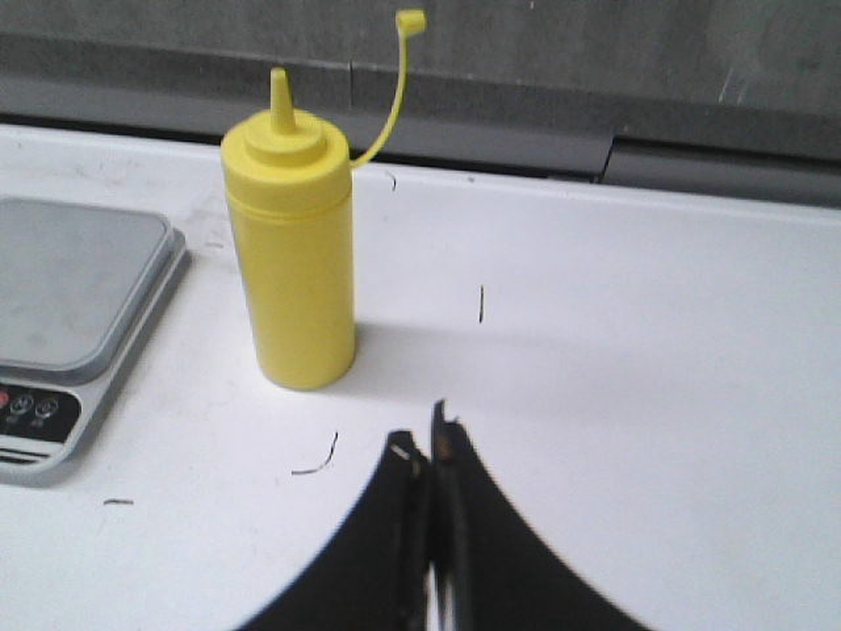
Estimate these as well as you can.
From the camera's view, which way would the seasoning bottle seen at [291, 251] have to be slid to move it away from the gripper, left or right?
left
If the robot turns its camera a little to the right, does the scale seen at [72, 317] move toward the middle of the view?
no
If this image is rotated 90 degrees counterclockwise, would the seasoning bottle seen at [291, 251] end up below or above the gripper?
below
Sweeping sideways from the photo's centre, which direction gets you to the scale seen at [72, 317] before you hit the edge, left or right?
left
